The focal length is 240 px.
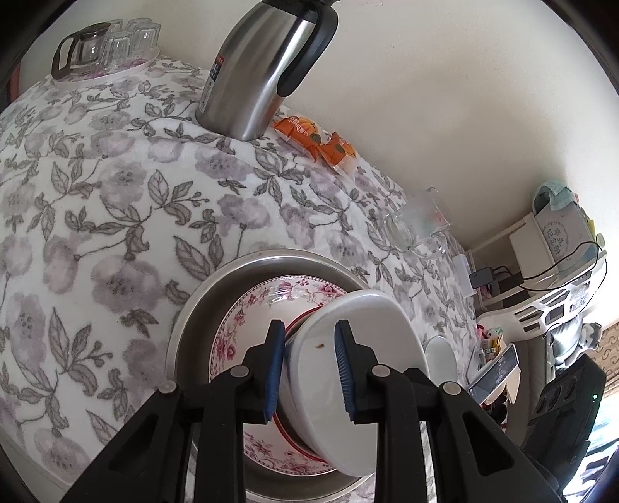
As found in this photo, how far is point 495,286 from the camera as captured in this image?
2.554ft

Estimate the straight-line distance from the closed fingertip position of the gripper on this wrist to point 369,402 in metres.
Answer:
0.067

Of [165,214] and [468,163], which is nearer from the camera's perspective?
[165,214]

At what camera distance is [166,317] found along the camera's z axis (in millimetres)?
184

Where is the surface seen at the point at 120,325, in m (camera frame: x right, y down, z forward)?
(-0.166, 0.052, 0.156)

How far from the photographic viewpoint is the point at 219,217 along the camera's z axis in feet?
0.833

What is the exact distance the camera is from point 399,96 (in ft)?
1.273

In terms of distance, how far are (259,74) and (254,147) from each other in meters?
0.113

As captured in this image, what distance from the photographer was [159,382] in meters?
0.157

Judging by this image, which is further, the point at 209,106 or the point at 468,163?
the point at 468,163

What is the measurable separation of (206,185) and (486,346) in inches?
29.54

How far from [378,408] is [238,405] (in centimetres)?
4.6

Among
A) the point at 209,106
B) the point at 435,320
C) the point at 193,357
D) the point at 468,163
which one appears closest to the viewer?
the point at 193,357

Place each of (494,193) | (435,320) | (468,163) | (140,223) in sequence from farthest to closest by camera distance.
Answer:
(494,193)
(468,163)
(435,320)
(140,223)

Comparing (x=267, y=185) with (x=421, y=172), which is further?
(x=421, y=172)

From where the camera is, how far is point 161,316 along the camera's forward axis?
182mm

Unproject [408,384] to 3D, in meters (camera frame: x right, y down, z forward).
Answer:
(0.034, 0.040, 0.068)

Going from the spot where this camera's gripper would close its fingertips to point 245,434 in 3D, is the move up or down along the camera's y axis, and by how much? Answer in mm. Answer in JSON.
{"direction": "down", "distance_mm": 90}

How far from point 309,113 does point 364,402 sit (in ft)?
1.827

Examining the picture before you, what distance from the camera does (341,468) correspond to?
86mm

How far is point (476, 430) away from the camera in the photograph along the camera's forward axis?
4.7cm

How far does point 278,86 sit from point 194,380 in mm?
296

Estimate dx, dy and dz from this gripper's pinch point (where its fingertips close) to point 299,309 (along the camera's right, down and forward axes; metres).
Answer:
(-0.009, 0.007, 0.098)

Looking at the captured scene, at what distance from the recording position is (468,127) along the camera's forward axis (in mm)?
393

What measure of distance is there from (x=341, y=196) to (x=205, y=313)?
0.287 meters

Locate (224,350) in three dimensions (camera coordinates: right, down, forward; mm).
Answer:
(-63, 63, 162)

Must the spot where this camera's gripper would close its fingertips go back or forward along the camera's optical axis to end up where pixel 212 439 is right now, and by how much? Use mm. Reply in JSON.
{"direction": "back", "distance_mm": 83}
